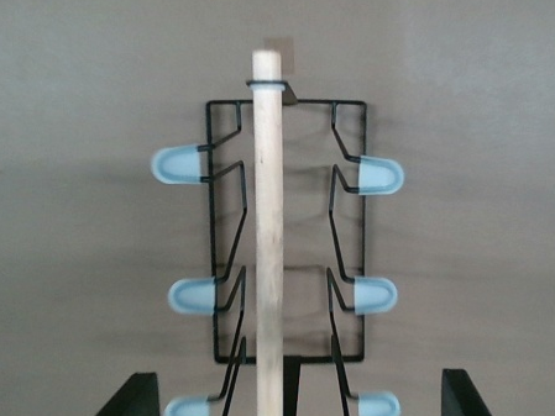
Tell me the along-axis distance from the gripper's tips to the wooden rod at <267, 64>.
0.073 m
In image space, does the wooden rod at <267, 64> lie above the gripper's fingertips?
Yes
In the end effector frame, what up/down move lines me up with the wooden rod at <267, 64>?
Up 0.120 m
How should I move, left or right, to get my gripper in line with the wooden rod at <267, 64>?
Left
